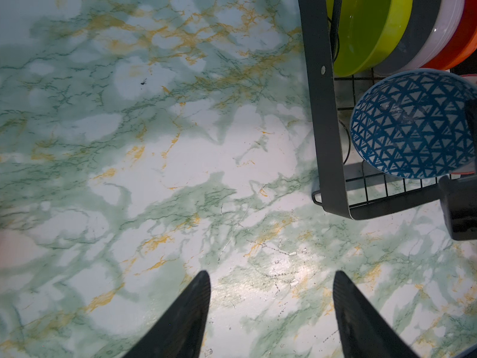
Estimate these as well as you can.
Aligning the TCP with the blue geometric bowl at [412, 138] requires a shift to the right.
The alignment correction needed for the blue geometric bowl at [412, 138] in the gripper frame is 0.148 meters to the right and 0.021 meters up.
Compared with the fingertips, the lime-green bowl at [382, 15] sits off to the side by 0.112 meters to the right.
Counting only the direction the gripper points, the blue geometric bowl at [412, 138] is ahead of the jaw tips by 0.133 meters.
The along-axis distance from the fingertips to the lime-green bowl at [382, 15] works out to 0.174 meters.
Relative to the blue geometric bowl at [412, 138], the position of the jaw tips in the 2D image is lower.
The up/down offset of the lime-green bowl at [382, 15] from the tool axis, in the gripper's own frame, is 0.125 meters up.
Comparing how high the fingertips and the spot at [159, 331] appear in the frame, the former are higher.
